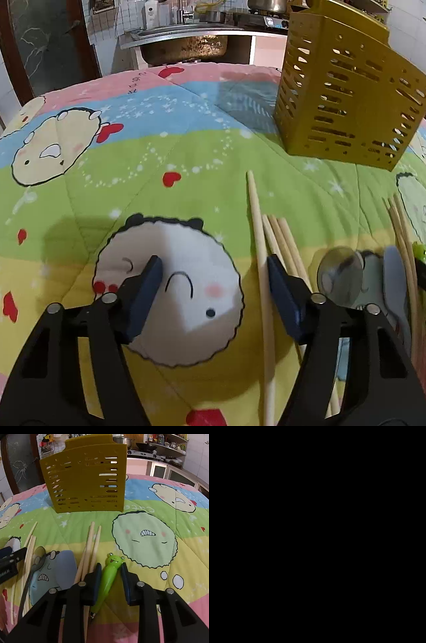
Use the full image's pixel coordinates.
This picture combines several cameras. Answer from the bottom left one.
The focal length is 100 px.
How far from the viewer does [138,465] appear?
947 millimetres

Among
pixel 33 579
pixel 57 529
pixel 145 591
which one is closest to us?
pixel 145 591

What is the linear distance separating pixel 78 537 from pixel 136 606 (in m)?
0.131

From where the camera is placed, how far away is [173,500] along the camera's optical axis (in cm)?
20.9

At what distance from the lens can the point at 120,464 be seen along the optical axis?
12.0cm

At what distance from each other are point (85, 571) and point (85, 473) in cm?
14.9

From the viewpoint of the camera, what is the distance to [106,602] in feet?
0.325

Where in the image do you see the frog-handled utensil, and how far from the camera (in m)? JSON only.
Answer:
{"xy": [110, 575], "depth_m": 0.109}

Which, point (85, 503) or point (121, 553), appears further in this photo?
point (85, 503)

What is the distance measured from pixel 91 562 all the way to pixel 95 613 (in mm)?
65

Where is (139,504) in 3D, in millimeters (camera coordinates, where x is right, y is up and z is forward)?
(77, 77, 201)

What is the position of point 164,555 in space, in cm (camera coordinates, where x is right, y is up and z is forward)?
(8.9, -2.6, 12.7)

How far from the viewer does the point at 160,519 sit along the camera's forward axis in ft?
0.556

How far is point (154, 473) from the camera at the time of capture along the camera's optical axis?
102.9 centimetres

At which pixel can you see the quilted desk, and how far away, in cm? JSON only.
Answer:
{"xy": [190, 546], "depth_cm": 12.8}

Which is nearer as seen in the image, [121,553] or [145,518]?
[121,553]

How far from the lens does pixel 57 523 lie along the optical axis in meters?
0.181

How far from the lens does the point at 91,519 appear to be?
0.585 ft

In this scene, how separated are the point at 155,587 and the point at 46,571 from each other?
0.153m
